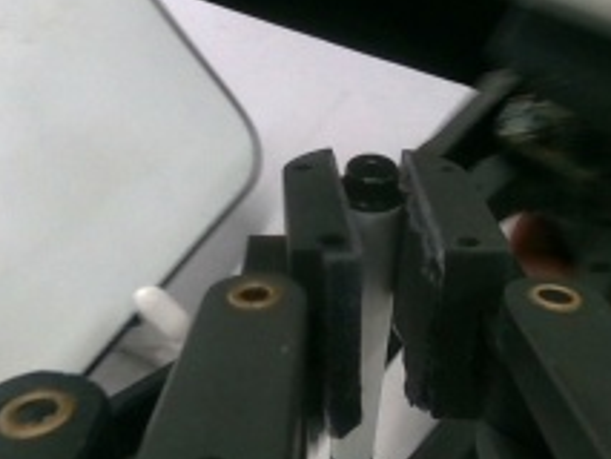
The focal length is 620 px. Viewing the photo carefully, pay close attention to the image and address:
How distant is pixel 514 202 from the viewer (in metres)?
0.181

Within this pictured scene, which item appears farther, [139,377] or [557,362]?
[139,377]

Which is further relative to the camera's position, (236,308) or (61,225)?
(61,225)

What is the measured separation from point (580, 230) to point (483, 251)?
9.6cm

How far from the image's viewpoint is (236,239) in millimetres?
310

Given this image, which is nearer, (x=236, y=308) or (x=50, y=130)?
(x=236, y=308)

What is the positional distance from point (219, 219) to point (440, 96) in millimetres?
242

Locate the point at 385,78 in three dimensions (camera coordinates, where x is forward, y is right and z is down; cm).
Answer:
(46.2, 6.0, -11.0)

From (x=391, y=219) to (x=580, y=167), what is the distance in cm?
9.1

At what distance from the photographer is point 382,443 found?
238 mm

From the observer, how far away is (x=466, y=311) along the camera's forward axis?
0.087 metres

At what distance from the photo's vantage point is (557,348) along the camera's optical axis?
2.67 inches

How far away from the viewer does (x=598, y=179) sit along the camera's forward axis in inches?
6.62

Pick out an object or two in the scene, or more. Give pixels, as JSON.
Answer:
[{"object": "white marker", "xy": [368, 351]}]

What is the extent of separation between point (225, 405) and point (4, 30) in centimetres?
21.9

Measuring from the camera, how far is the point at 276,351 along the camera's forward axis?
0.069 meters

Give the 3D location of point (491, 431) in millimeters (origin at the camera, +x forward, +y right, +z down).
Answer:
(85, 26, 28)

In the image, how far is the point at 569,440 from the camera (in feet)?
0.195
